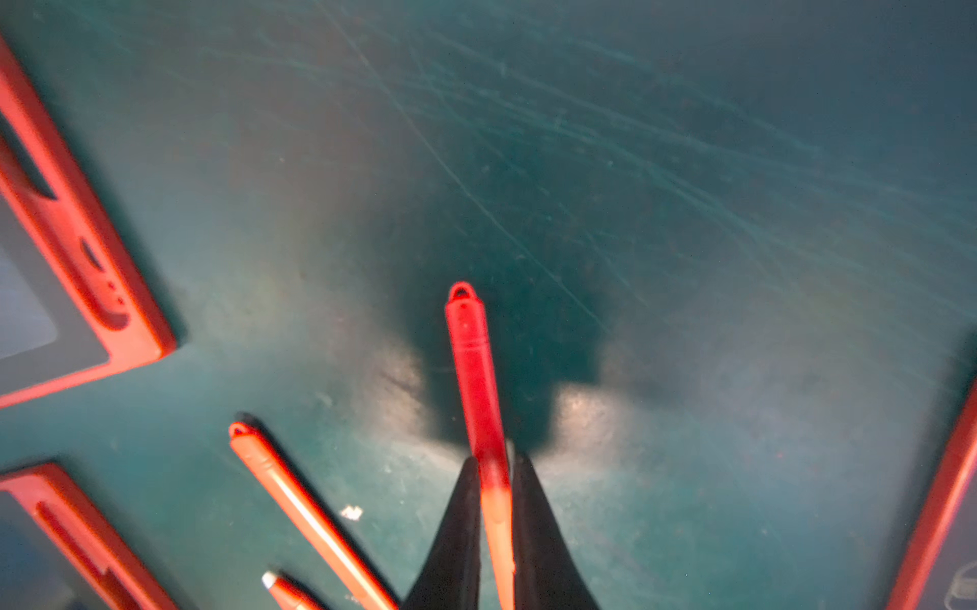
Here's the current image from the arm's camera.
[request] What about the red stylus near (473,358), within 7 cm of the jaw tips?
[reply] Yes.
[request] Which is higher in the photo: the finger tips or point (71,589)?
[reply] The finger tips.
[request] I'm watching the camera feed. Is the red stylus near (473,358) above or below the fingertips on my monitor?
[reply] Above.
